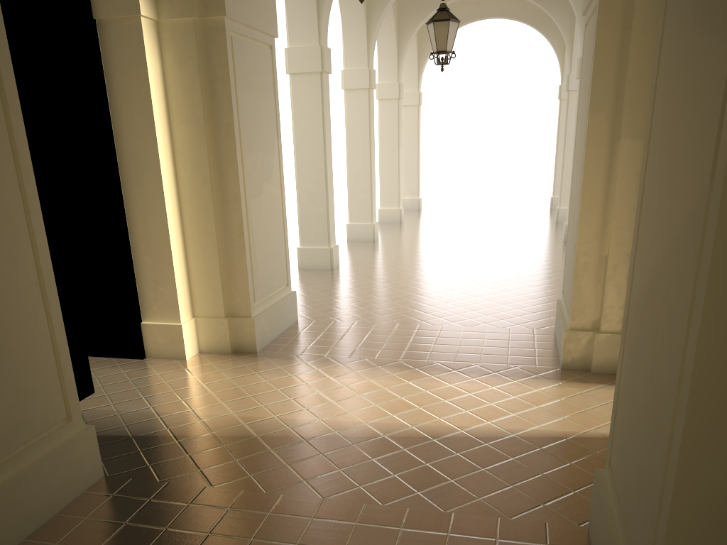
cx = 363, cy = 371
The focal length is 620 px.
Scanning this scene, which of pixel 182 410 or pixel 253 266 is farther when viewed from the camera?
pixel 253 266

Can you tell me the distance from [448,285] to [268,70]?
184 inches

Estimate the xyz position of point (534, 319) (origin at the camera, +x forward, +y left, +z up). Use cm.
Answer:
(852, -235, 71)

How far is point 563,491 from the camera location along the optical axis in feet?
14.3

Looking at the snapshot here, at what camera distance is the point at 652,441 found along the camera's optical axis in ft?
8.43

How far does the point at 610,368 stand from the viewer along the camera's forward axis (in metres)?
6.47

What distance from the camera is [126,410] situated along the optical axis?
591 cm

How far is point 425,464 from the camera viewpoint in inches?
188

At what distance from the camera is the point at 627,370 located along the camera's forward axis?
10.5 ft

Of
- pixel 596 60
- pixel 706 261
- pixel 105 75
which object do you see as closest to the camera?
pixel 706 261

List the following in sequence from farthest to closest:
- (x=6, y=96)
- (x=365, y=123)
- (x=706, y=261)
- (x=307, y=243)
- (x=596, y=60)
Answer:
(x=365, y=123) → (x=307, y=243) → (x=596, y=60) → (x=6, y=96) → (x=706, y=261)

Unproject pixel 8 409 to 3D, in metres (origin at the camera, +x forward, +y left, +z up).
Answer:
(3.86, 2.20, -0.23)

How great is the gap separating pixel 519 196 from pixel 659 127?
25772 mm

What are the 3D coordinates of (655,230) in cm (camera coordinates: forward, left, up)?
(274, -129, 62)

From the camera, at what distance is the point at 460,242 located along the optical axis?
50.1ft

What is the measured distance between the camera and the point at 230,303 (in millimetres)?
7391

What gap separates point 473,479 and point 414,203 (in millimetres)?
19569

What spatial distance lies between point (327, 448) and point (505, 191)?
2750cm

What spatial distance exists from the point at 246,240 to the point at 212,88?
5.27 ft

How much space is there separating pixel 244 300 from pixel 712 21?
586 centimetres

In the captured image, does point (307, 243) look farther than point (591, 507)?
Yes

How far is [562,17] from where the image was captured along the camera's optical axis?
16569 millimetres
